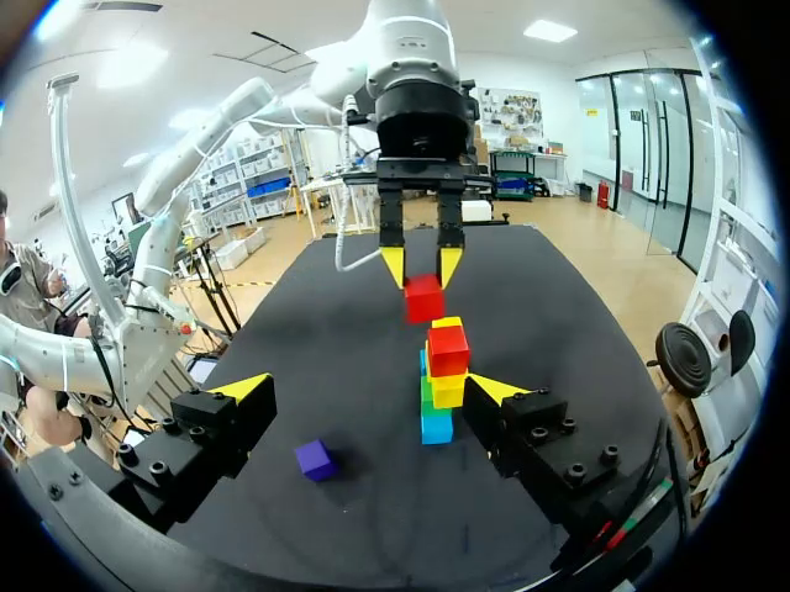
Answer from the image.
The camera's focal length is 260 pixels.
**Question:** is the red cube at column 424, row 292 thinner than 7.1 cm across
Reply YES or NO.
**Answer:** YES

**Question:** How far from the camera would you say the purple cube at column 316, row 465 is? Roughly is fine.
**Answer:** Roughly 20 cm from the viewpoint.

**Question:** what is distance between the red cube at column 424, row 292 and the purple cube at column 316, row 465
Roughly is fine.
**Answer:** The distance is about 19 cm.

